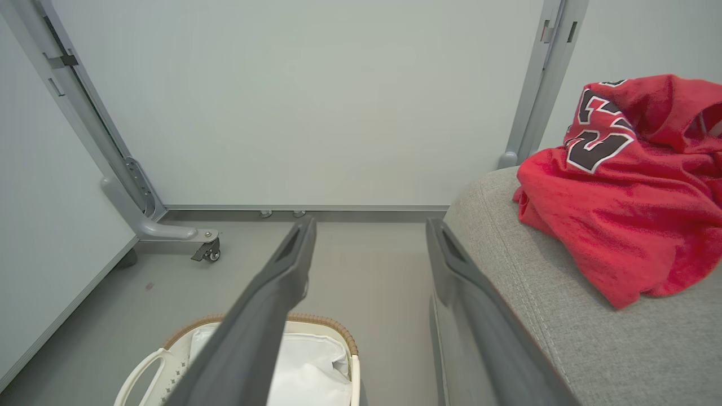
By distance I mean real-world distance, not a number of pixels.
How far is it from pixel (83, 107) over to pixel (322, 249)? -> 65.7 cm
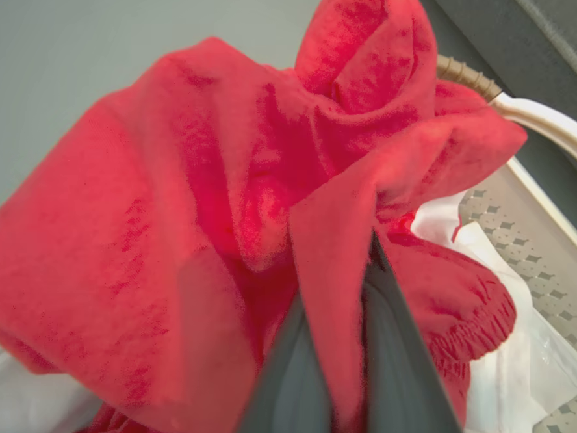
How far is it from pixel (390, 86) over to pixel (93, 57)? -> 29.4 cm
